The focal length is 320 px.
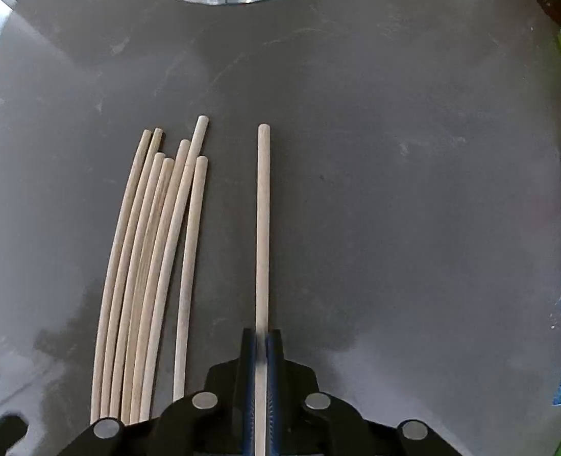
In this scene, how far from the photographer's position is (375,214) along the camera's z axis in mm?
133

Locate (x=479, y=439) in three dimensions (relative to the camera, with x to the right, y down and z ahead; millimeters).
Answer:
(119, 116, 123)

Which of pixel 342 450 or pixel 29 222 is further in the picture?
pixel 29 222

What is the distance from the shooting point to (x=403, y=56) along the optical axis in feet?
0.46

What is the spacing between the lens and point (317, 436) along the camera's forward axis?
0.216 feet

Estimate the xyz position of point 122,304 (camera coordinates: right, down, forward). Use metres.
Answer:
(-0.073, 0.034, 0.129)

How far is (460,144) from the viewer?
0.14m

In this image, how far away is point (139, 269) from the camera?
0.422 ft

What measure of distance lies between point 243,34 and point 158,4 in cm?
6.4

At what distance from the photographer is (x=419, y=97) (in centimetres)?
13.8

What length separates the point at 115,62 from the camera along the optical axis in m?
0.14

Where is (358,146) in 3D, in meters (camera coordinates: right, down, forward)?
(0.035, -0.037, 0.136)

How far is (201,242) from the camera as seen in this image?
5.22 inches

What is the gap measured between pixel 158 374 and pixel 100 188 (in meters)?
0.09

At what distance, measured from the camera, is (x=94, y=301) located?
13.1 centimetres

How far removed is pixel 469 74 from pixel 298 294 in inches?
6.10

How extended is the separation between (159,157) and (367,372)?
13.6cm

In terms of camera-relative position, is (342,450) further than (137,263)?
No

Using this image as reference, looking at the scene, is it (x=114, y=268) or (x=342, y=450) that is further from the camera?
(x=114, y=268)

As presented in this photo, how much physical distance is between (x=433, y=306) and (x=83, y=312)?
169 millimetres

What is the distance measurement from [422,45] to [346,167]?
0.303ft
